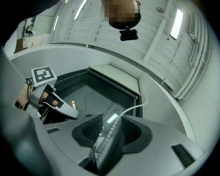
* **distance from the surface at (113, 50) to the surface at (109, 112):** 56.1 inches
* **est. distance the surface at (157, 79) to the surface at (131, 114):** 49.3 inches
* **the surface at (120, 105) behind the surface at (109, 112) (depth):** 3.4 inches
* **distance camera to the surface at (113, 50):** 46.4 inches
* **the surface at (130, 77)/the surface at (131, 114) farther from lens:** The surface at (130, 77)
